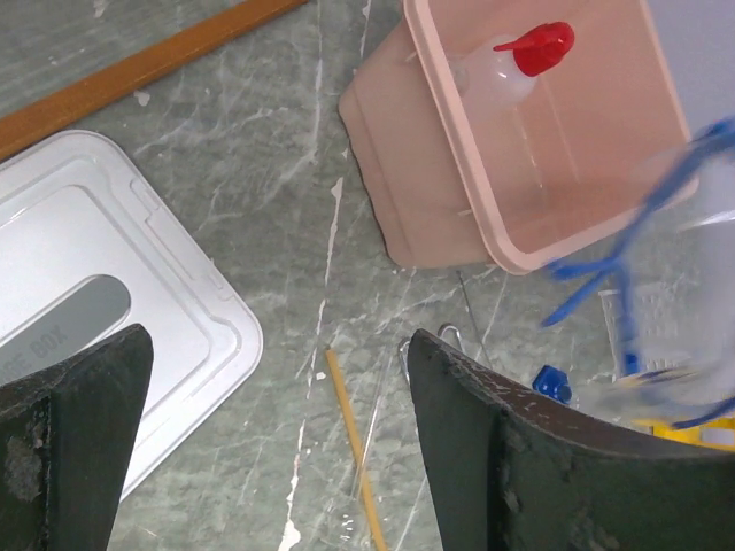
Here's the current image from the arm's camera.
[request] On a round trip from its current spot to the bottle at (494, 74) and back, does the gripper's outbound leg head left in the camera view?
[reply] no
[request] Nudging the bottle at (494, 74) sideways with fingers on its left side in the camera's view: toward the gripper or away from the gripper?
[reply] away from the gripper
